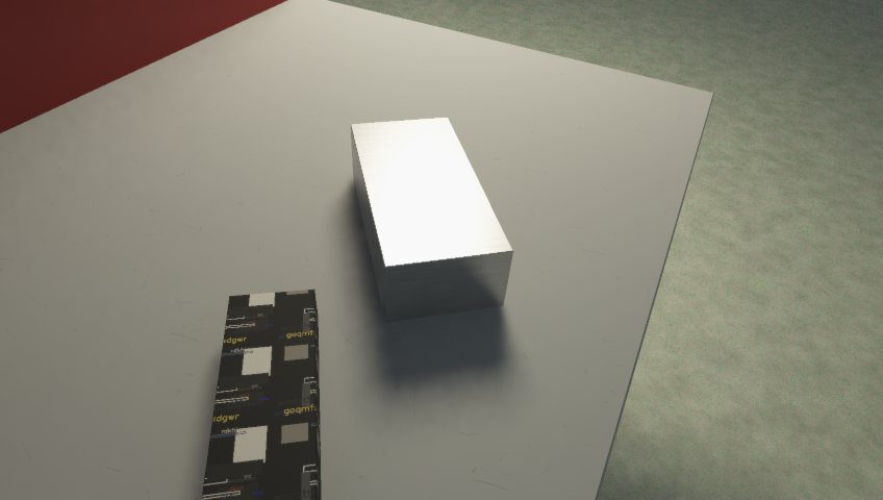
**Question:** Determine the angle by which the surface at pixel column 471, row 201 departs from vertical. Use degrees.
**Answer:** 90

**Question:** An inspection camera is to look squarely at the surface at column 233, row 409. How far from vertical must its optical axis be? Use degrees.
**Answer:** 0

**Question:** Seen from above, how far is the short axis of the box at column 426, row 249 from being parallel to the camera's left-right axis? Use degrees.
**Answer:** 16

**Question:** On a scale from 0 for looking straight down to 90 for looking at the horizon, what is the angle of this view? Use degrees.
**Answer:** 48

